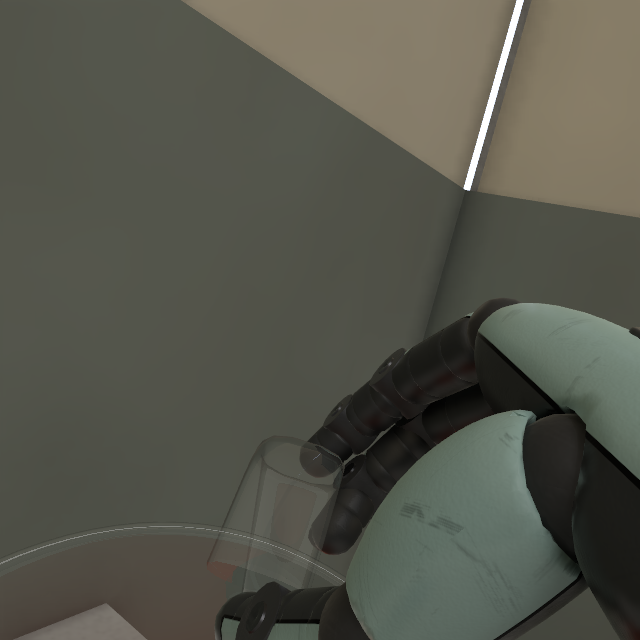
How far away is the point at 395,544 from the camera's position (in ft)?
0.263

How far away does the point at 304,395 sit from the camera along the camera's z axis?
18.80 inches

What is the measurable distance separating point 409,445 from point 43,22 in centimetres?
22.5

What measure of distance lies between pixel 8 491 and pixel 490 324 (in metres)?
0.270

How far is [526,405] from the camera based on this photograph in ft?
0.284

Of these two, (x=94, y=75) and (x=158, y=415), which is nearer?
(x=94, y=75)

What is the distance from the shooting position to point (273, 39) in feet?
1.149

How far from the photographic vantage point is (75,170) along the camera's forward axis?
0.895 ft

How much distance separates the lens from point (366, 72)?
43.1 centimetres

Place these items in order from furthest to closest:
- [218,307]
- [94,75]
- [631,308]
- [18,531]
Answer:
[631,308] → [218,307] → [18,531] → [94,75]

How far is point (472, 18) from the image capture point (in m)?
0.534

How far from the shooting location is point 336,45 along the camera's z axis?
39.7 centimetres

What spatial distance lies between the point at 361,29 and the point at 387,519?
402 mm

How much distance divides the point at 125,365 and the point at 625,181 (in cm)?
45.8

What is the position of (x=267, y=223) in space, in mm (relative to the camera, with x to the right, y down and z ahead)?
(-34, -63, 387)

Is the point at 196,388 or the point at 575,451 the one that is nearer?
the point at 575,451

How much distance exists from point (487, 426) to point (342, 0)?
1.251ft

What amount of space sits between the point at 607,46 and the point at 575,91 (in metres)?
0.045

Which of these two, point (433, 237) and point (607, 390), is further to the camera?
point (433, 237)

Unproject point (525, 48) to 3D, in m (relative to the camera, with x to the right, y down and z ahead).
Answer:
(0.204, -0.269, 0.591)

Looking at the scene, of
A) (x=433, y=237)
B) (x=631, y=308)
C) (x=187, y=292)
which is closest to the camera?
(x=187, y=292)

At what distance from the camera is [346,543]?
0.149 metres

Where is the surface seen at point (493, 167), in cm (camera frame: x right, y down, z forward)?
(17.5, -15.4, 60.2)
